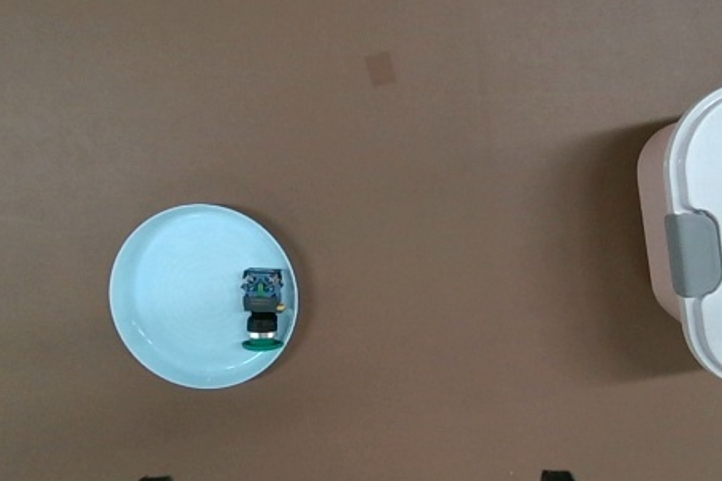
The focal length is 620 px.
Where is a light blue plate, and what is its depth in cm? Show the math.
Location: (177, 271)
Edges: (204, 204), (204, 387)
Size in the image = 387 − 204 = 183 px
Actual size ≈ 18.4 cm
Distance from the camera = focal length × actual size ÷ size in the image = 620 × 18.4 ÷ 183 = 62.3 cm
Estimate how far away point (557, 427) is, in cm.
63.9
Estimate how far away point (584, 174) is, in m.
0.605
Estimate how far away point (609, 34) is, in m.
0.587
